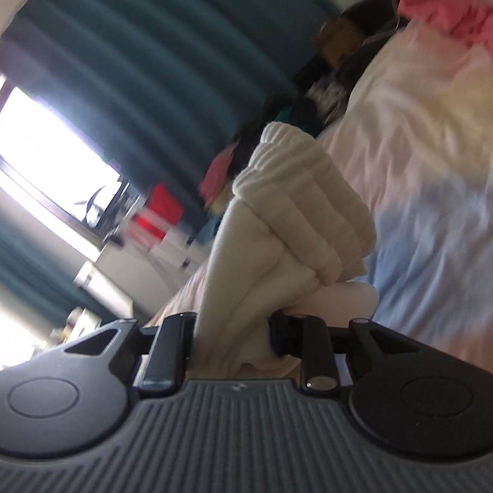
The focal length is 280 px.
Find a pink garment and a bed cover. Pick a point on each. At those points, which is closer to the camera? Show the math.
Pink garment: pixel (213, 182), depth: about 150.1 cm
Bed cover: pixel (435, 141), depth: about 38.2 cm
Depths: 38.2 < 150.1
Answer: bed cover
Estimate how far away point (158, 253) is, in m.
1.417
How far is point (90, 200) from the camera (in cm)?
118.1
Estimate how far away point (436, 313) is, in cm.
25.2
